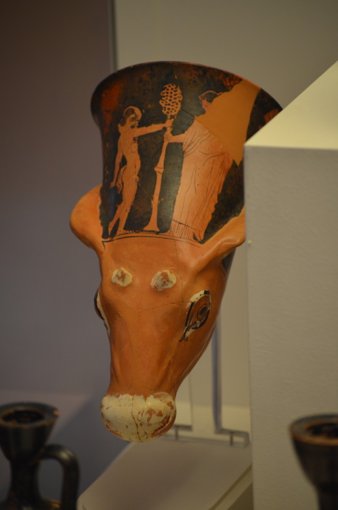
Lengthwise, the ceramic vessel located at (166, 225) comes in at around 7 inches.
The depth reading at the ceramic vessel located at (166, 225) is 20 inches.
